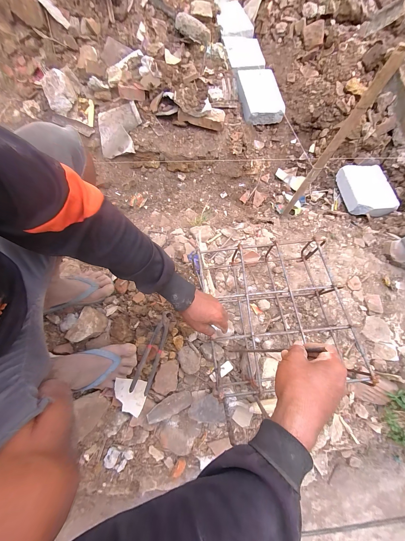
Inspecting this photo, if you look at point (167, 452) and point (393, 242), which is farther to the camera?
point (393, 242)

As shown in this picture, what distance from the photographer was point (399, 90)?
111.1 centimetres

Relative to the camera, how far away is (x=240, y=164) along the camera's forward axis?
1077mm

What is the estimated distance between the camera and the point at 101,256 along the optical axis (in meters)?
0.342

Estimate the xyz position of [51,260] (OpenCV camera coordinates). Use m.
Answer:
(-0.332, -0.022, 0.452)

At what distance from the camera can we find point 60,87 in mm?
923

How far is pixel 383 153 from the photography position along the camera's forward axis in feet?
3.701

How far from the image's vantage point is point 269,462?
18.9cm

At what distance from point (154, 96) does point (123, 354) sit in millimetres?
1130

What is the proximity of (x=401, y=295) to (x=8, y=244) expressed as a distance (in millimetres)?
1107

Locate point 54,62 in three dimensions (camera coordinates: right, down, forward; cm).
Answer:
(-71.2, -99.8, 98.8)

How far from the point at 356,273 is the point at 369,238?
232 millimetres

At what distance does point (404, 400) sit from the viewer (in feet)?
2.012

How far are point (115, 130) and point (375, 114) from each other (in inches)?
54.69

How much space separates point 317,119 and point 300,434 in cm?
148.2

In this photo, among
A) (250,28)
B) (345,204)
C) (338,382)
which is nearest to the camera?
(338,382)

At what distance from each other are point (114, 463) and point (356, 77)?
2047 mm

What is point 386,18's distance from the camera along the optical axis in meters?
1.109

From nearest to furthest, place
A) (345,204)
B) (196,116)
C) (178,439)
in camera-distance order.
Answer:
1. (178,439)
2. (196,116)
3. (345,204)

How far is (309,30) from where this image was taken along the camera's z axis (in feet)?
3.875

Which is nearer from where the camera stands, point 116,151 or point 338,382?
point 338,382

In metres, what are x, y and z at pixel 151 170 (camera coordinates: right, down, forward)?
(-0.267, -0.527, 1.084)

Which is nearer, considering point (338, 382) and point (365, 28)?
point (338, 382)
